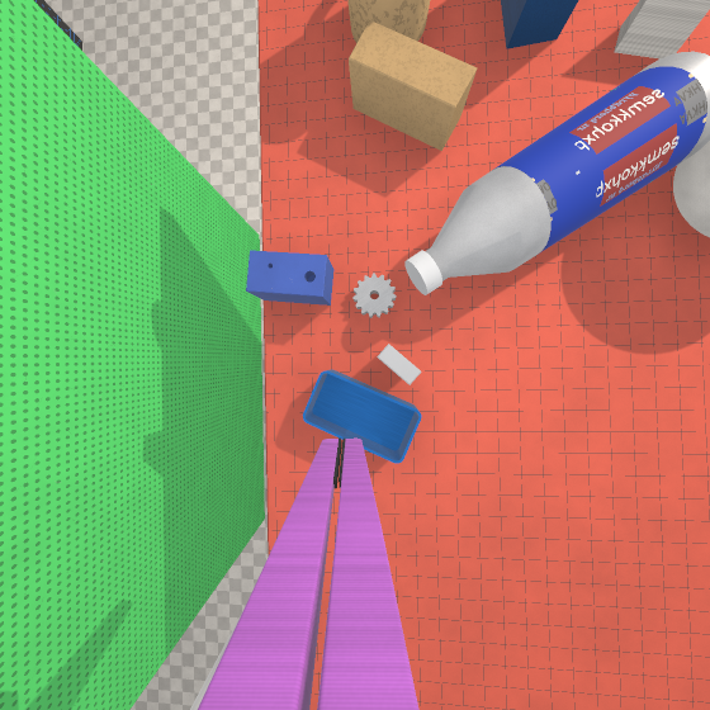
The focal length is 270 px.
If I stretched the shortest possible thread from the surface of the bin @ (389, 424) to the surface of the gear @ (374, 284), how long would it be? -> ~0.055 meters.
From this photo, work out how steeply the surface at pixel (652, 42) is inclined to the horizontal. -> ~65 degrees.
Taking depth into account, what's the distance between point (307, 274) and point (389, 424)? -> ~0.144 meters.
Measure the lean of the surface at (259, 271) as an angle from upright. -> ~90 degrees.
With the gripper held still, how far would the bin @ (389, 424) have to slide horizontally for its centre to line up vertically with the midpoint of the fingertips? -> ~0.009 meters.
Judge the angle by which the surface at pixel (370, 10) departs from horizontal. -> ~87 degrees.
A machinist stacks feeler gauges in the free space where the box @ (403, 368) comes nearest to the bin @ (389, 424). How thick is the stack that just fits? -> ~0.017 meters.
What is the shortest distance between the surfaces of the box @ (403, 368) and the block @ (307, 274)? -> ~0.062 meters.
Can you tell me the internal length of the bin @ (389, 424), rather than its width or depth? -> ~0.084 meters.
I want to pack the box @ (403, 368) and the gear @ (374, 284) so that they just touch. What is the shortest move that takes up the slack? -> ~0.027 meters.
